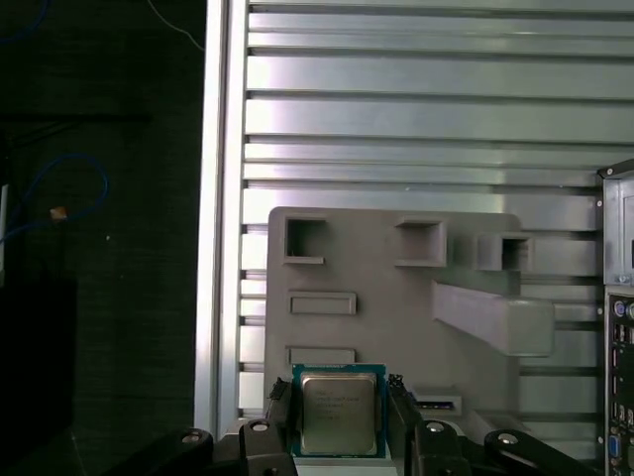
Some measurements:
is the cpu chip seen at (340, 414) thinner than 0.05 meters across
yes

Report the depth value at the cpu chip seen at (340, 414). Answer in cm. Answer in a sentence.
Relative to the camera, the cpu chip seen at (340, 414) sits at a depth of 14.7 centimeters.

